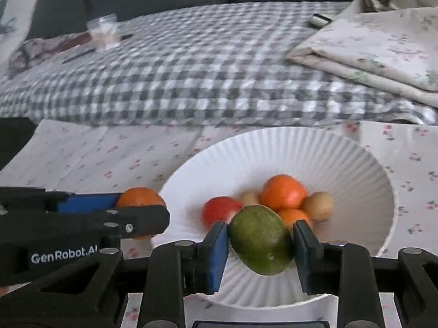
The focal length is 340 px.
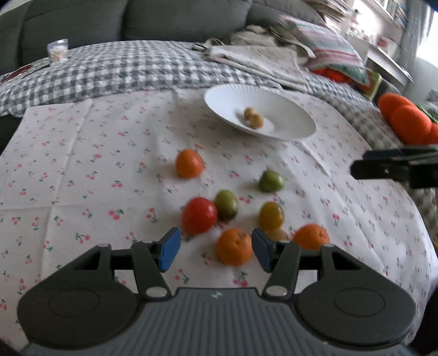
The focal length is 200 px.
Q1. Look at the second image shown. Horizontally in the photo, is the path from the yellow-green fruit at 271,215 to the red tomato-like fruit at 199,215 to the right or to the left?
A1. left

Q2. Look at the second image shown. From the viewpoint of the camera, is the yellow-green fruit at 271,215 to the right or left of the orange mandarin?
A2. right

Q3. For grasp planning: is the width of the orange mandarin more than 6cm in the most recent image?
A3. no

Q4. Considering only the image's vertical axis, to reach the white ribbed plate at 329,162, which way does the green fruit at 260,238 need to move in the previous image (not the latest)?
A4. up

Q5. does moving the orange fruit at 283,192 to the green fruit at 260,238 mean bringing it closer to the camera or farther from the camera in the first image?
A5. closer

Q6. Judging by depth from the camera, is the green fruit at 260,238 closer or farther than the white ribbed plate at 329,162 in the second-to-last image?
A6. closer

